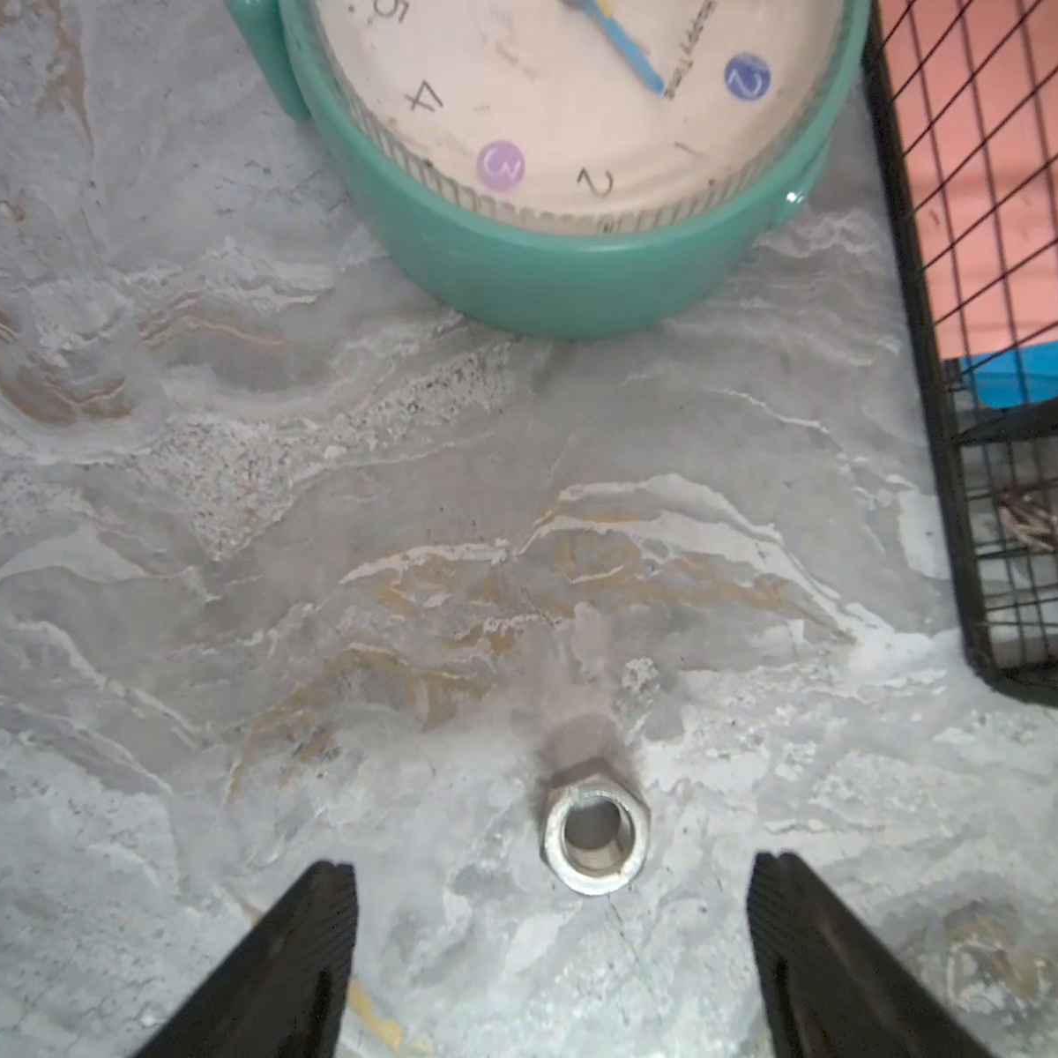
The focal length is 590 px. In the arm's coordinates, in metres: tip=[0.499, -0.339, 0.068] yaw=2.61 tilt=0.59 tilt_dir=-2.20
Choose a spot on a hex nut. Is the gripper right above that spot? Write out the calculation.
Hex nut: at (593, 838)
Spot straight below the gripper: (540, 788)
Gap right in the picture: about 0.013 m
Gap up in the picture: about -0.010 m
Picture right, in the arm's axes = (cos(yaw), sin(yaw)) = (cos(2.61), sin(2.61)) = (-0.862, 0.507)
Picture up, in the arm's axes = (-sin(yaw), cos(yaw)) = (-0.507, -0.862)
Move = gap right * picture right + gap up * picture up = 0.013 * (-0.862, 0.507) + (-0.010) * (-0.507, -0.862) = (-0.006, 0.015) m
New position = tip + move = (0.499, -0.339) + (-0.006, 0.015) = (0.493, -0.324) m
Length of the move = sqrt((-0.006)^2 + 0.015^2) = 0.016 m
Lined up (within 0.02 m)? 0.016 < 0.02, so yes
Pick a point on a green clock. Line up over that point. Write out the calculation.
Green clock: at (547, 265)
Spot straight below the gripper: (540, 788)
Gap right in the picture: about 0.000 m
Gap up in the picture: about 0.105 m
Picture right, in the arm's axes = (cos(yaw), sin(yaw)) = (cos(2.61), sin(2.61)) = (-0.862, 0.507)
Picture up, in the arm's axes = (-sin(yaw), cos(yaw)) = (-0.507, -0.862)
Move = gap right * picture right + gap up * picture up = 0.000 * (-0.862, 0.507) + 0.105 * (-0.507, -0.862) = (-0.053, -0.091) m
New position = tip + move = (0.499, -0.339) + (-0.053, -0.091) = (0.446, -0.430) m
Length of the move = sqrt((-0.053)^2 + (-0.091)^2) = 0.105 m
Lined up before the move (within 0.02 m)? 0.105 >= 0.02, so no
